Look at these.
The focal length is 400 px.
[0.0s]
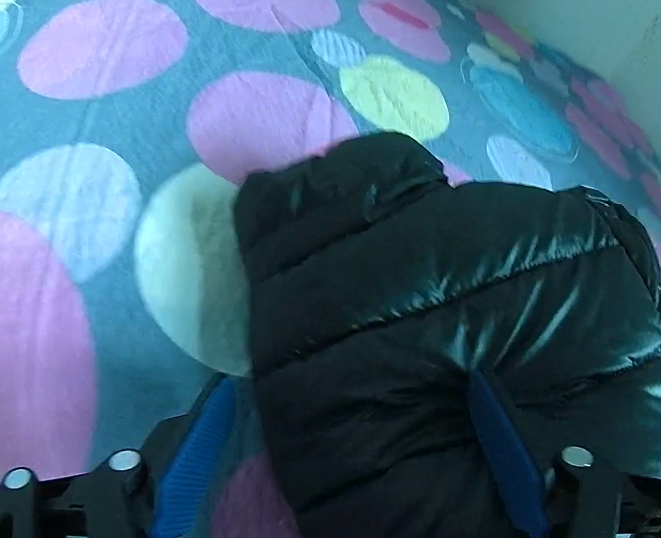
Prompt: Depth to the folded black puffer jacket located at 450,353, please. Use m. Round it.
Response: around 0.12 metres

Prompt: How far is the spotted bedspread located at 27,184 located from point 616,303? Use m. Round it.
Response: around 0.27 metres

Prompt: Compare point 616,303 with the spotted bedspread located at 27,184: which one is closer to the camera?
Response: point 616,303

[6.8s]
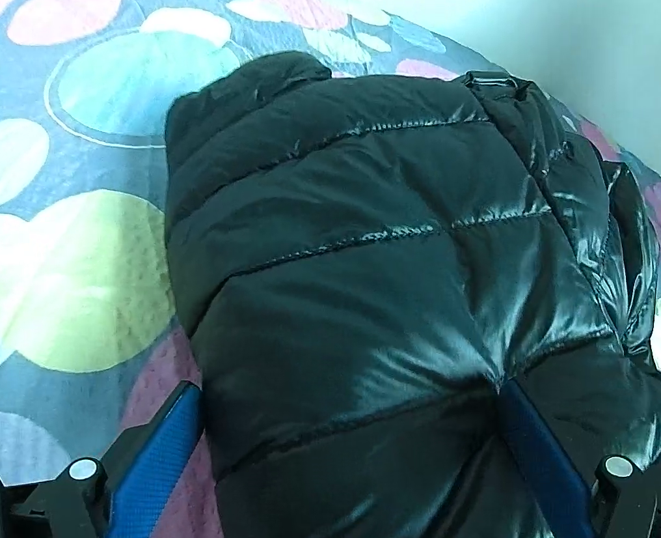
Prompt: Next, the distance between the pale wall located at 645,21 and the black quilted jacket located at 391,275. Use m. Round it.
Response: around 0.83 metres

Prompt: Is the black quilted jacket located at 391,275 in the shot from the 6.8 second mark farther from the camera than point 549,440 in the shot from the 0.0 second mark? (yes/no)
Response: yes

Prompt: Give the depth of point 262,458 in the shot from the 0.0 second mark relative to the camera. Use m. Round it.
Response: around 0.14 metres

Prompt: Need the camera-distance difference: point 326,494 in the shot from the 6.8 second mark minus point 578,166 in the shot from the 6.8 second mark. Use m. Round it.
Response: around -0.06 metres

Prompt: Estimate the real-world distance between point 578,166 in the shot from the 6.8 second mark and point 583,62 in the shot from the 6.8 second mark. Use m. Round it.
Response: around 0.67 metres

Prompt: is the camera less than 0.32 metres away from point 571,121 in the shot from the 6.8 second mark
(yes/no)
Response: no

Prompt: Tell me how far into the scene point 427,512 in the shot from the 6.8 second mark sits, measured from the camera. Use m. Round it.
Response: around 0.08 metres

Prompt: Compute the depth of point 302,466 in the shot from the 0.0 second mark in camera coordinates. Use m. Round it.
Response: around 0.12 metres

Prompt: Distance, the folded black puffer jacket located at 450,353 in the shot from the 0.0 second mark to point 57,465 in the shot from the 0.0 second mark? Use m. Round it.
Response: around 0.15 metres

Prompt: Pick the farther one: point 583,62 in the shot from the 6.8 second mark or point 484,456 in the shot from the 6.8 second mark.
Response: point 583,62 in the shot from the 6.8 second mark

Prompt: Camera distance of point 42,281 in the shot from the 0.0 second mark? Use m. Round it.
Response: around 0.14 metres

